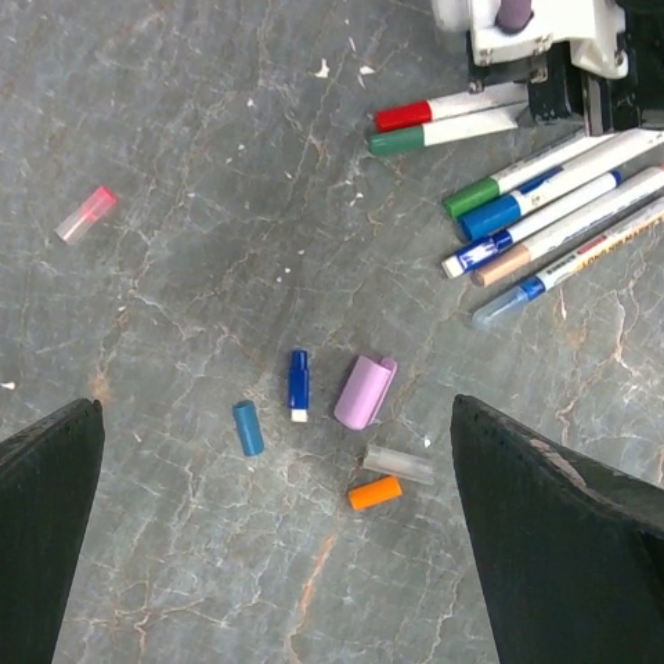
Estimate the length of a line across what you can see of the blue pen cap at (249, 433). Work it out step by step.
Physical size: about 3.3 cm
Edge pixels: (241, 401), (255, 455)
Size in pixels = sqrt((255 - 241)^2 + (455 - 401)^2) = 56 px
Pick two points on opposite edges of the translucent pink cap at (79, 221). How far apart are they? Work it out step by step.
Physical size: about 4.0 cm
Edge pixels: (62, 239), (110, 192)
Size in pixels = sqrt((110 - 62)^2 + (239 - 192)^2) = 67 px
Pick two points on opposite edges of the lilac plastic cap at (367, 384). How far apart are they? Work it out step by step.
Physical size: about 4.1 cm
Edge pixels: (348, 427), (378, 361)
Size in pixels = sqrt((378 - 348)^2 + (427 - 361)^2) = 72 px
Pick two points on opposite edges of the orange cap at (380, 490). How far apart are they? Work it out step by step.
Physical size: about 2.9 cm
Edge pixels: (352, 501), (398, 484)
Size in pixels = sqrt((398 - 352)^2 + (501 - 484)^2) = 49 px
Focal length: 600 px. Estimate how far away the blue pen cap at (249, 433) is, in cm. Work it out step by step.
Distance = focal length * physical size / size in pixels = 600 * 3.3 / 56 = 35.4 cm
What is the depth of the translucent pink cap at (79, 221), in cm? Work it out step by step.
Distance = focal length * physical size / size in pixels = 600 * 4.0 / 67 = 35.8 cm
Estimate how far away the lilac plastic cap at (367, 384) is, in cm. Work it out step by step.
Distance = focal length * physical size / size in pixels = 600 * 4.1 / 72 = 34.2 cm
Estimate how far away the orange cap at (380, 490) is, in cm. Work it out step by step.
Distance = focal length * physical size / size in pixels = 600 * 2.9 / 49 = 35.5 cm
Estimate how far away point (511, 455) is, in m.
0.108
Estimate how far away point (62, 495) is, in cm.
12.0
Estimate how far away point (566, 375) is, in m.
0.351
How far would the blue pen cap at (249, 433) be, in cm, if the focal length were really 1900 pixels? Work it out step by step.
Distance = focal length * physical size / size in pixels = 1900 * 3.3 / 56 = 112.0 cm
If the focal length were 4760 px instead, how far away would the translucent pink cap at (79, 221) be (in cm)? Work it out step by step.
Distance = focal length * physical size / size in pixels = 4760 * 4.0 / 67 = 284.2 cm
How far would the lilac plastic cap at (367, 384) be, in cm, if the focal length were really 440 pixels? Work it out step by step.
Distance = focal length * physical size / size in pixels = 440 * 4.1 / 72 = 25.1 cm
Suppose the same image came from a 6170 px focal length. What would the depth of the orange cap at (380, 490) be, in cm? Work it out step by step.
Distance = focal length * physical size / size in pixels = 6170 * 2.9 / 49 = 365.2 cm
